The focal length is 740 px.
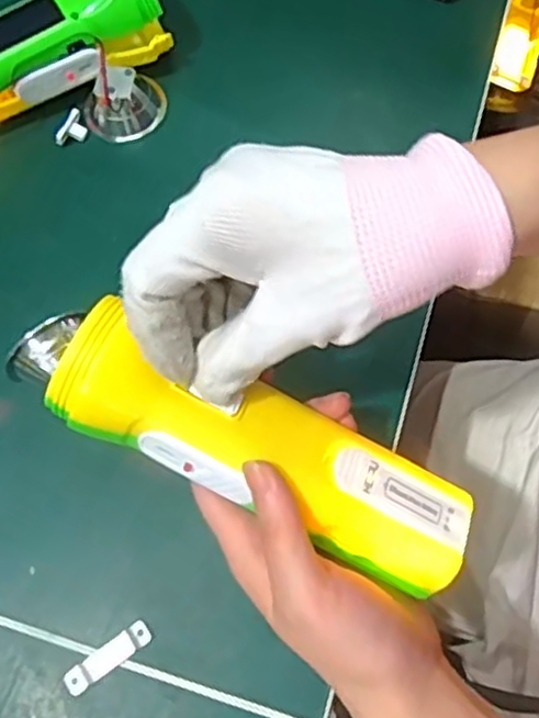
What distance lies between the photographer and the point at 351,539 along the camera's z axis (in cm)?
27.4

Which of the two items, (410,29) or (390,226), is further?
(410,29)

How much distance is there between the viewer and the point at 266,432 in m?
0.273

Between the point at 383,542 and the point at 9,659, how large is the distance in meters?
0.166

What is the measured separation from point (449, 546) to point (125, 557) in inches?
5.57

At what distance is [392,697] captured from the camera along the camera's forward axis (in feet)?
0.846

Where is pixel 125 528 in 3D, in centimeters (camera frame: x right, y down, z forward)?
(-6.3, 7.5, 33.4)

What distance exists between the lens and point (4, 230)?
0.385 metres

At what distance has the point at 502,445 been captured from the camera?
0.455 m

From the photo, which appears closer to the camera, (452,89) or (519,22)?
(452,89)

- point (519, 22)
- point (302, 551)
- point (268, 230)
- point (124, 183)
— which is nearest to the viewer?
point (268, 230)

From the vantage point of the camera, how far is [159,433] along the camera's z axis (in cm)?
26.9

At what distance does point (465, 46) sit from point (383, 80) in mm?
52

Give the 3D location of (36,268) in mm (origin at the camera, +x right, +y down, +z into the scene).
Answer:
(-118, -46, 379)

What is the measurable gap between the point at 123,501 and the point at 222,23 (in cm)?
27.3

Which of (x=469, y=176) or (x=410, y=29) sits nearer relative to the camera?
(x=469, y=176)

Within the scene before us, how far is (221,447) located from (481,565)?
0.251 m

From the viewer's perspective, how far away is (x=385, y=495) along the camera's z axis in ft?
0.906

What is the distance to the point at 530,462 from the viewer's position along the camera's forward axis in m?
0.445

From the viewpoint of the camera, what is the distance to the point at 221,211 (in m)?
0.217

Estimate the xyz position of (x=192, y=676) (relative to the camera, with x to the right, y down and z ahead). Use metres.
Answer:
(-0.031, 0.129, 0.309)

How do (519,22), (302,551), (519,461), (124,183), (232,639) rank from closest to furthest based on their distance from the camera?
(302,551)
(232,639)
(124,183)
(519,461)
(519,22)

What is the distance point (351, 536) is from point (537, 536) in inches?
7.89
